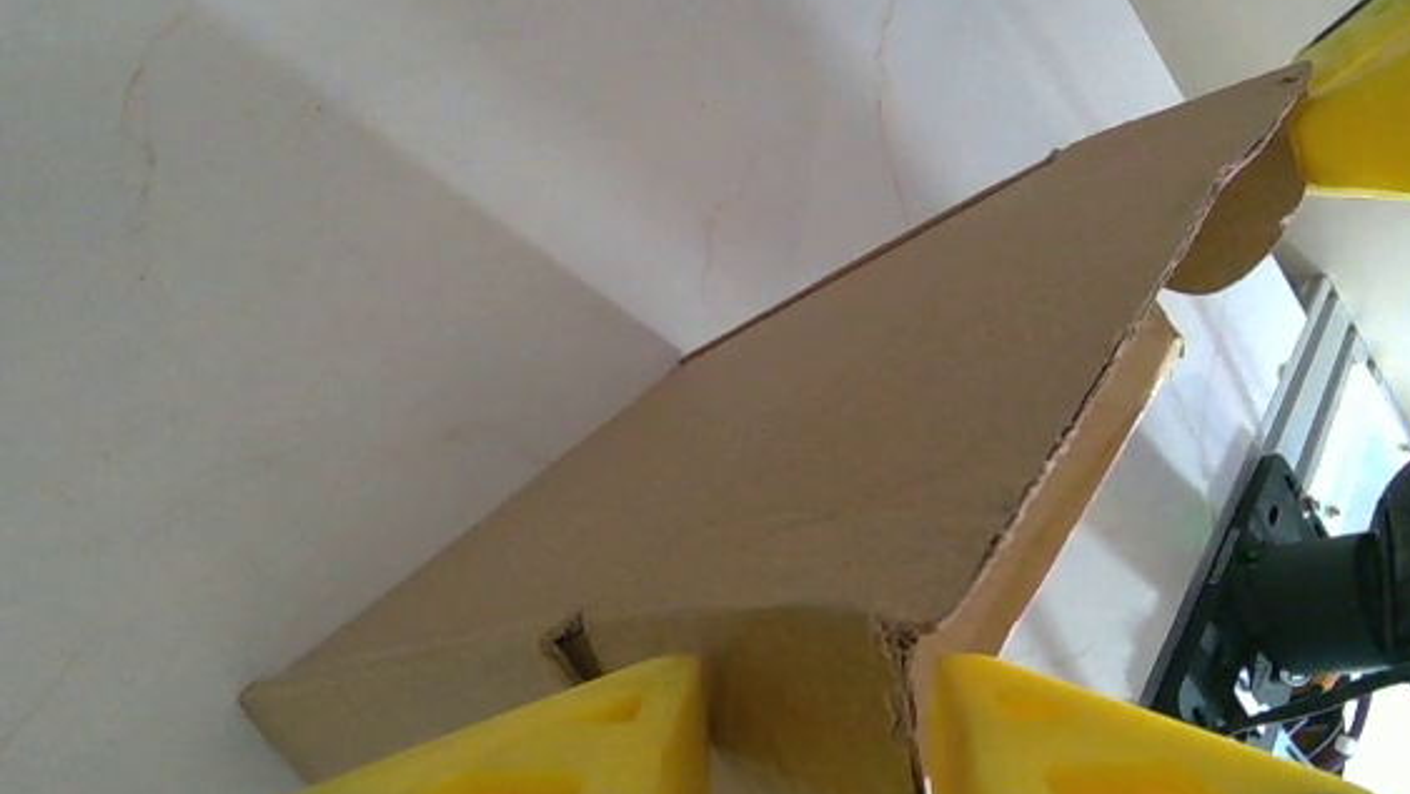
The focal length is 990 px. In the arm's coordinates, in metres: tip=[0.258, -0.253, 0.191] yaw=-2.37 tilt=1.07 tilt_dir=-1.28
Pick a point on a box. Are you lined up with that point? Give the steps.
Box: pixel (842, 497)
Where the gripper would land if lowered vertically: (315, 761)
Offset right in the picture: about 0.003 m
Offset up in the picture: about 0.021 m
Picture right, in the arm's axes = (cos(yaw), sin(yaw)) = (cos(-2.37), sin(-2.37)) = (-0.717, -0.697)
Picture up, in the arm's axes = (-sin(yaw), cos(yaw)) = (0.697, -0.717)
Move = offset right * picture right + offset up * picture up = 0.003 * (-0.717, -0.697) + 0.021 * (0.697, -0.717) = (0.012, -0.017) m
Target = tip + move = (0.258, -0.253) + (0.012, -0.017) = (0.270, -0.270) m
Length of the move = sqrt(0.012^2 + (-0.017)^2) = 0.021 m
Lined up (within 0.02 m)? 0.021 >= 0.02, so no
